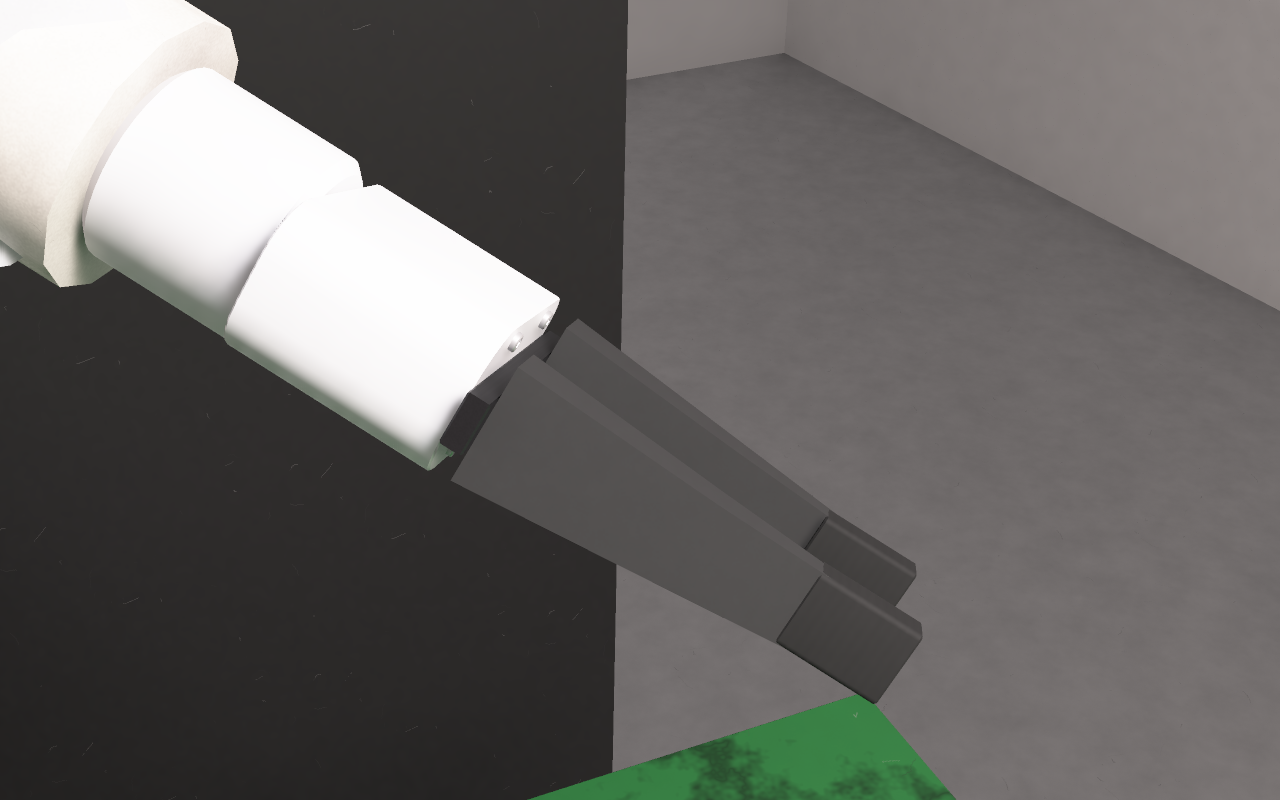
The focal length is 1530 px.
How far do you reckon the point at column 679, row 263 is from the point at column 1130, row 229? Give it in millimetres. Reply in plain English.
approx 918 millimetres

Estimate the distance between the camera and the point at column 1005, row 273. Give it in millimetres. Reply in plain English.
Roughly 2870 millimetres from the viewpoint.

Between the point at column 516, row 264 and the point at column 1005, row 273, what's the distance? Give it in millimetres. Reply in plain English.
approx 2041 millimetres

